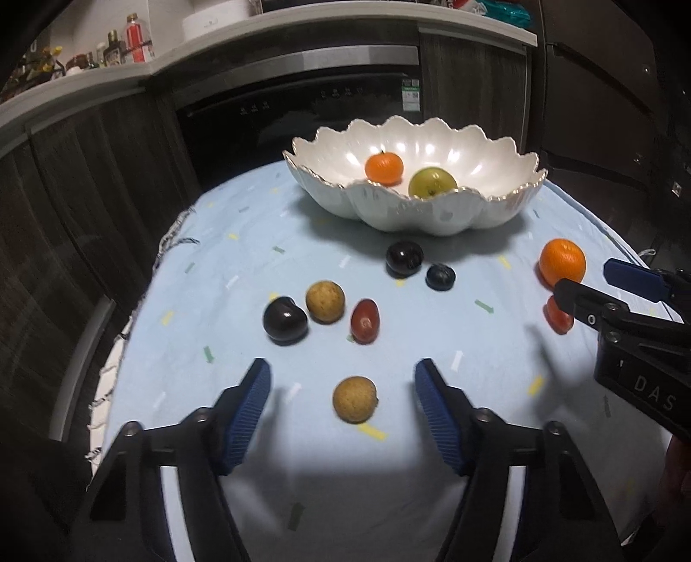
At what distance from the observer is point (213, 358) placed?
0.16 m

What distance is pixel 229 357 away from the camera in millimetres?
159

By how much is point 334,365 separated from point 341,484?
0.07 meters

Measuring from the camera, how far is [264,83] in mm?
430

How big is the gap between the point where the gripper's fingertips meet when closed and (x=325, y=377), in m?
0.02

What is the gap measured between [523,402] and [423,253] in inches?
4.99

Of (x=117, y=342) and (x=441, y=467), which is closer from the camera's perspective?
(x=441, y=467)

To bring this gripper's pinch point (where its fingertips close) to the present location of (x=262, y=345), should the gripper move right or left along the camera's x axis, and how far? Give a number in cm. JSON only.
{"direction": "left", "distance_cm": 5.1}

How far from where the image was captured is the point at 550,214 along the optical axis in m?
0.23

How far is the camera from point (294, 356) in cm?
15.6

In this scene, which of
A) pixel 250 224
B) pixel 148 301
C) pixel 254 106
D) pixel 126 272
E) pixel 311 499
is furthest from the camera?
pixel 254 106

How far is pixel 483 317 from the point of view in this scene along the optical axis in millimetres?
159

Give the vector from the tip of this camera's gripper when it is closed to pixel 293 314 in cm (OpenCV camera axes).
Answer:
(-2.9, -2.3, 2.6)

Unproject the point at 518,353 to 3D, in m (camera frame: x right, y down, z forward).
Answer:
(0.110, 0.037, 0.136)

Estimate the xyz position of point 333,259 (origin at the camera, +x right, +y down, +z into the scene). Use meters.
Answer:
(-0.007, -0.029, 0.217)

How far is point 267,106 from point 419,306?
571 mm

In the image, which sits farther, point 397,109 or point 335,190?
point 397,109

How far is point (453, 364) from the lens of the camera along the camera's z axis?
0.459 feet

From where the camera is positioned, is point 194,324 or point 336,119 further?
point 336,119

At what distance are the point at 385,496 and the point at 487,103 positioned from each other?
0.77m

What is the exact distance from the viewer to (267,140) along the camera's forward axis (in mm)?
535

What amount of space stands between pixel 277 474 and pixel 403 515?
64 mm

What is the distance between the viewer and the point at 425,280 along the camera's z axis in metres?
0.19

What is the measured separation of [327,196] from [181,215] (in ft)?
0.87

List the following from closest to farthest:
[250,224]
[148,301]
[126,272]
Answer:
[148,301]
[250,224]
[126,272]

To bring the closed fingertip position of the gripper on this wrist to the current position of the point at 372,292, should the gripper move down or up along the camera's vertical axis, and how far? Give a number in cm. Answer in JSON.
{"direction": "up", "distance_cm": 3.6}

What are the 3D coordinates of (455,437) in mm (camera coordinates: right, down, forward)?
(35, 44, 68)
